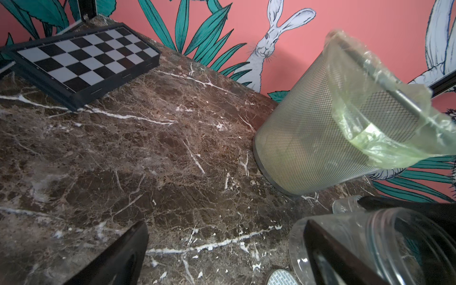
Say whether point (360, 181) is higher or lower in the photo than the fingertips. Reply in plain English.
Point (360, 181) is higher in the photo.
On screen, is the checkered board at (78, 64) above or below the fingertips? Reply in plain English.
The checkered board at (78, 64) appears above the fingertips in the picture.
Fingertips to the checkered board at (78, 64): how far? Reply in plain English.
From the end effector fingertips to the checkered board at (78, 64) it is 15.1 in.
